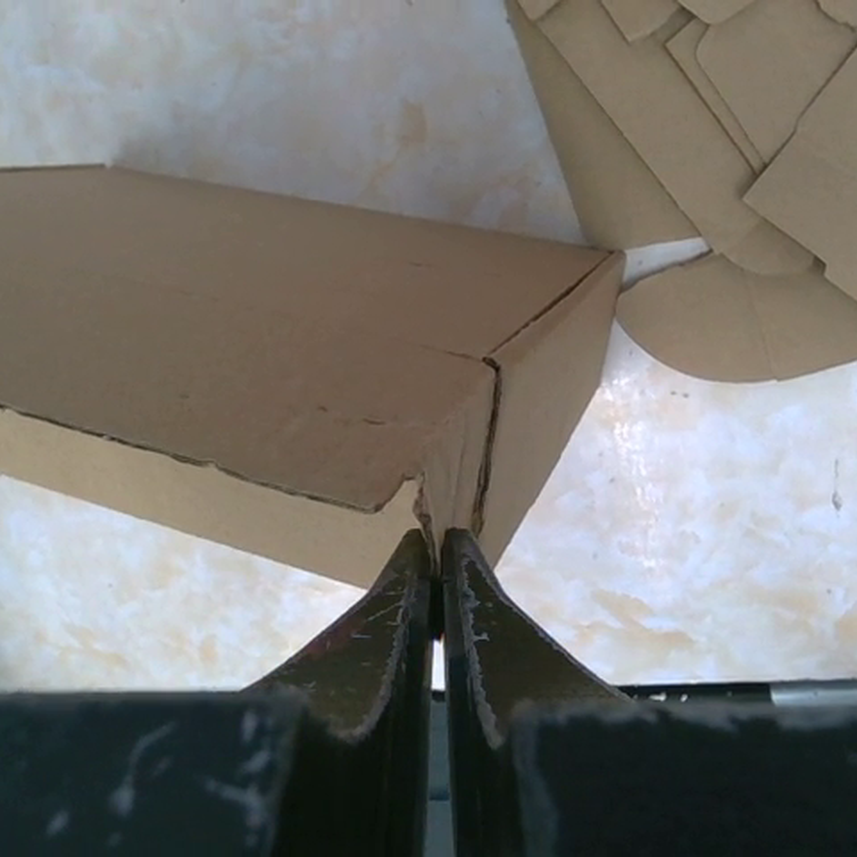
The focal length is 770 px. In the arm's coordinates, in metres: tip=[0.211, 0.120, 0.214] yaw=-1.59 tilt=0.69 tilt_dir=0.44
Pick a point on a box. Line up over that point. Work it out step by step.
Box: pixel (150, 322)
Spot straight below the gripper: (494, 485)
Offset right in the image ≈ -0.077 m
Offset up in the image ≈ 0.037 m
Image right, in the arm's axes = (cos(yaw), sin(yaw)) = (cos(-1.59), sin(-1.59)) = (-0.019, -1.000)
Image up, in the arm's axes = (-sin(yaw), cos(yaw)) = (1.000, -0.019)
Move = offset right × image right + offset up × image up = -0.077 × (-0.019, -1.000) + 0.037 × (1.000, -0.019) = (0.038, 0.076) m
Target = tip + move = (0.211, 0.120) + (0.038, 0.076) = (0.249, 0.196) m
Length of the move = √(0.038² + 0.076²) = 0.085 m
Lined up before moving (within 0.02 m)? 0.085 ≥ 0.02, so no
